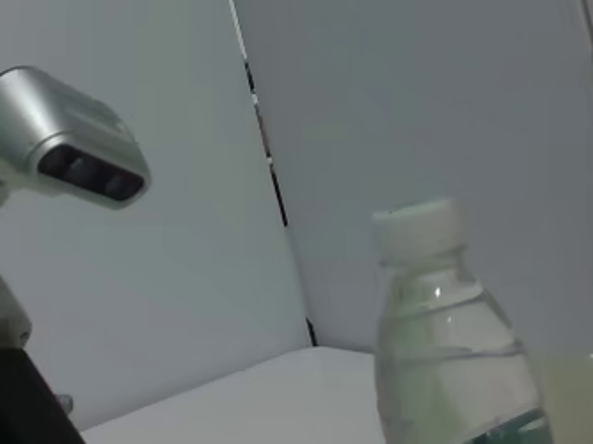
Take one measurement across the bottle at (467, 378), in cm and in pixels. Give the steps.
Physical size ≈ 5.5 cm
Edge pixels: (379, 399), (528, 364)
Apparent size = √((528 - 379)² + (399 - 364)²) = 153 px
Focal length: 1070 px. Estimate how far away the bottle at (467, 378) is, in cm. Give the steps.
Distance = focal length × physical size / apparent size = 1070 × 5.5 / 153 = 38.5 cm
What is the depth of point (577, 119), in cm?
65.3
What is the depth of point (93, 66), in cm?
93.0
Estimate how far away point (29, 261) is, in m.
0.894
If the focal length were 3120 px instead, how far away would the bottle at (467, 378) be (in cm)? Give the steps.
Distance = focal length × physical size / apparent size = 3120 × 5.5 / 153 = 112.2 cm
